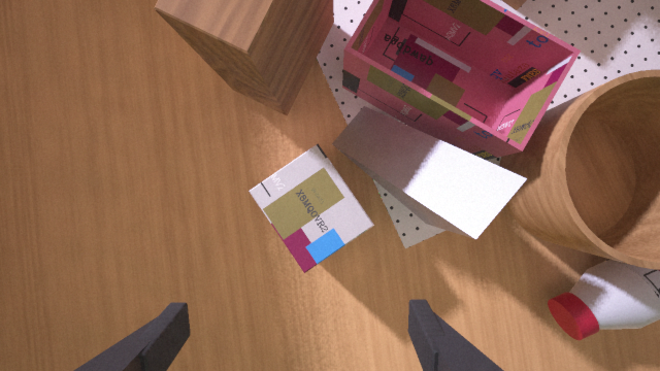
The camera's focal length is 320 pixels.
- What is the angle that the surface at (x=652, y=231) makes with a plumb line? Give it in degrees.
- approximately 2 degrees
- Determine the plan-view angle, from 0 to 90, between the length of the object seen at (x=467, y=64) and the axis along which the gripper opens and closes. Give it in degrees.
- approximately 31 degrees
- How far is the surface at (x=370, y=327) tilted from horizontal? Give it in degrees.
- approximately 0 degrees
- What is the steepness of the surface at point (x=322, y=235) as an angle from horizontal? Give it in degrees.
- approximately 0 degrees
